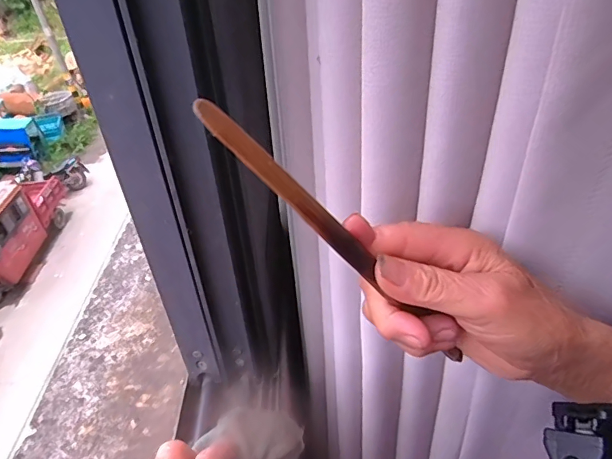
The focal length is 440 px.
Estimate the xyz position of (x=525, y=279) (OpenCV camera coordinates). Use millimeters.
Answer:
(107, 24, 215)

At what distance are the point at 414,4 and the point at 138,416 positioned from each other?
0.358 meters

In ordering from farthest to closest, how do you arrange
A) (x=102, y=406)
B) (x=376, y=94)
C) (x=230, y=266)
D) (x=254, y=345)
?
(x=102, y=406) → (x=254, y=345) → (x=230, y=266) → (x=376, y=94)

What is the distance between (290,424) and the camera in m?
0.333

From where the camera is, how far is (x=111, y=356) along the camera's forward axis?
41.4cm

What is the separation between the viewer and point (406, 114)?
0.210m

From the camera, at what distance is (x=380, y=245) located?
0.210 meters

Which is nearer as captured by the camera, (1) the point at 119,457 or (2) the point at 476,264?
(2) the point at 476,264

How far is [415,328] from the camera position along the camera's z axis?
215mm

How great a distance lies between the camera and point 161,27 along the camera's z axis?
197 mm

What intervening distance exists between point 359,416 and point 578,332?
0.751ft

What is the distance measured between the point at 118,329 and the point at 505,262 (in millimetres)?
370

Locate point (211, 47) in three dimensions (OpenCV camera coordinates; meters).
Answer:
(-0.046, -0.088, 0.215)

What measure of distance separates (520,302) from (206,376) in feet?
0.856

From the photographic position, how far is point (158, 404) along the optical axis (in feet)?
1.215

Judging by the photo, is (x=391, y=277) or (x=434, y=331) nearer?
(x=391, y=277)

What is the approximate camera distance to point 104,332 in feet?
1.435

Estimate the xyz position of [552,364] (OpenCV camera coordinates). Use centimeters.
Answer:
(12.5, 6.9, 22.4)

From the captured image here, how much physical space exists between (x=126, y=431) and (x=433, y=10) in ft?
1.195

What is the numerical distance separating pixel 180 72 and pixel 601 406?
0.966ft

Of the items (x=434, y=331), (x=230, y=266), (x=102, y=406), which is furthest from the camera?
(x=102, y=406)

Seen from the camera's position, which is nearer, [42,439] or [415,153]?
[415,153]

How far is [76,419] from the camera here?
366mm
